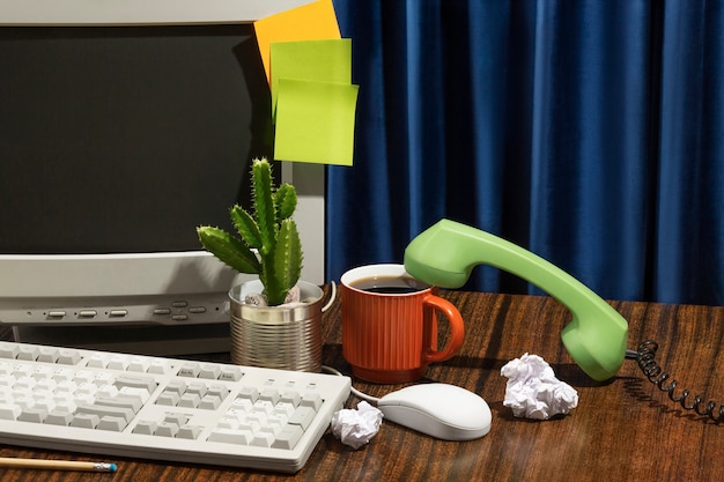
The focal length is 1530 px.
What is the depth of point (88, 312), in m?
1.380
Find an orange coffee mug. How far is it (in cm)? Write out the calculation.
Location: (393, 324)
Edge pixels: (344, 274), (433, 362)
Span in the image = √((433 − 344)² + (362 − 274)²) = 125 px
True span ≈ 10.9 cm
Depth = focal length × true span / span in the image = 1530 × 10.9 / 125 = 133.4 cm
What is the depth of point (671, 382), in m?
1.341
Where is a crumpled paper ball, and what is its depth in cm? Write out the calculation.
Location: (536, 390)
Edge pixels: (502, 368), (569, 410)
Span in the image = √((569 − 502)² + (410 − 368)²) = 79 px
True span ≈ 6.6 cm
Depth = focal length × true span / span in the image = 1530 × 6.6 / 79 = 127.8 cm
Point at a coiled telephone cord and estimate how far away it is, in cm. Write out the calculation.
Location: (672, 384)
Edge pixels: (626, 350), (719, 422)
Span in the image = √((719 − 626)² + (422 − 350)²) = 118 px
True span ≈ 10.4 cm
Depth = focal length × true span / span in the image = 1530 × 10.4 / 118 = 134.8 cm
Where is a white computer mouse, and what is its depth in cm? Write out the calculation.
Location: (438, 410)
Edge pixels: (378, 401), (492, 420)
Span in the image = √((492 − 378)² + (420 − 401)²) = 116 px
True span ≈ 9.3 cm
Depth = focal length × true span / span in the image = 1530 × 9.3 / 116 = 122.7 cm
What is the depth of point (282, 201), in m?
1.355
